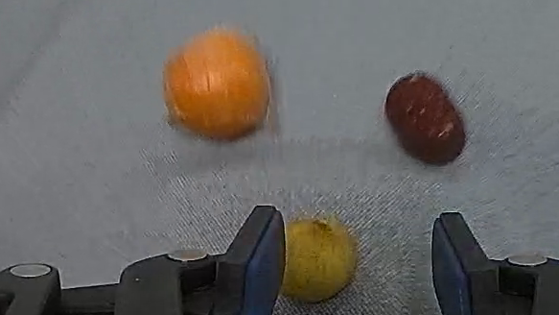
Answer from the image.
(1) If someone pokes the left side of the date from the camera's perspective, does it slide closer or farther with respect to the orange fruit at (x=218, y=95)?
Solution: farther
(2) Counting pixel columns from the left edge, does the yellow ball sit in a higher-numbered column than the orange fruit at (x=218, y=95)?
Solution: yes
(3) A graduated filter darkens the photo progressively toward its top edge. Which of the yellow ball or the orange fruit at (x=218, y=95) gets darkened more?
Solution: the orange fruit
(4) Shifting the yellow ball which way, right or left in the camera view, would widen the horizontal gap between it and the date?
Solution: left
